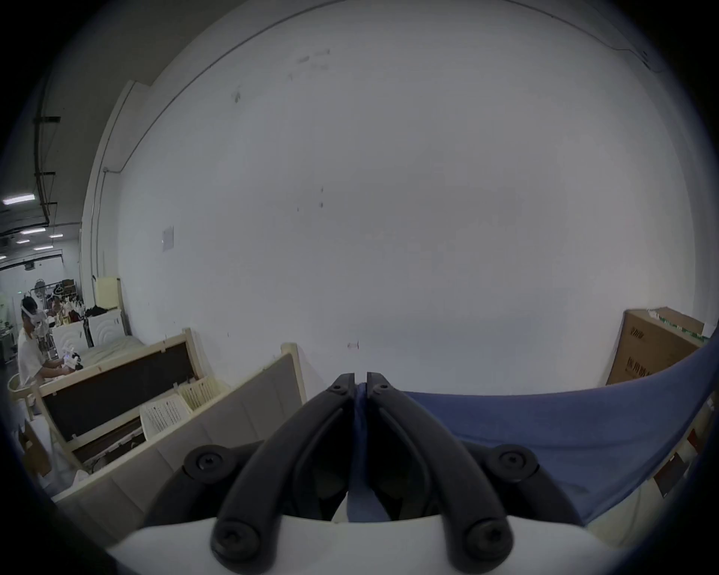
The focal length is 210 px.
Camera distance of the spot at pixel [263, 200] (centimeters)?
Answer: 81.2
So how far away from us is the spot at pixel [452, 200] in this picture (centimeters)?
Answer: 61.3
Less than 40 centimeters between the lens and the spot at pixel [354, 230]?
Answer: no
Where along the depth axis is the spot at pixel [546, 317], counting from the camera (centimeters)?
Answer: 56.5
